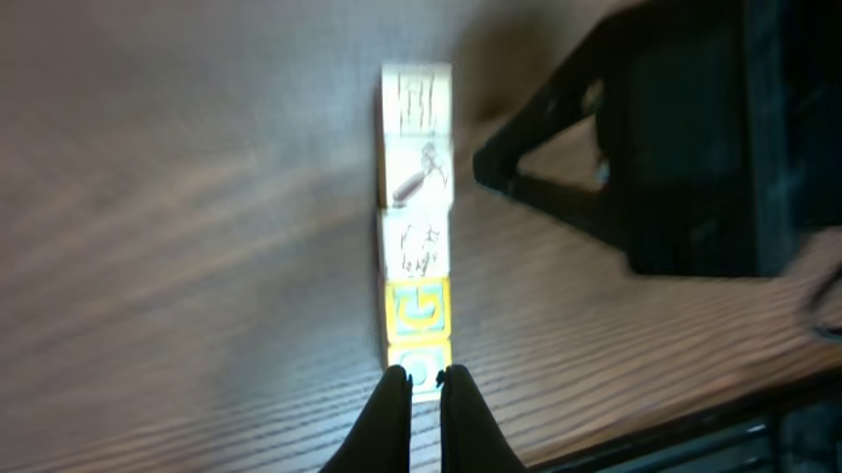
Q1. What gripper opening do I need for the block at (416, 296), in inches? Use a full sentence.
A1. In reality, the block at (416, 296) is 1 in wide.

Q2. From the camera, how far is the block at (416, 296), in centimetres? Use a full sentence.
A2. In camera coordinates, the block at (416, 296) has a depth of 19 cm.

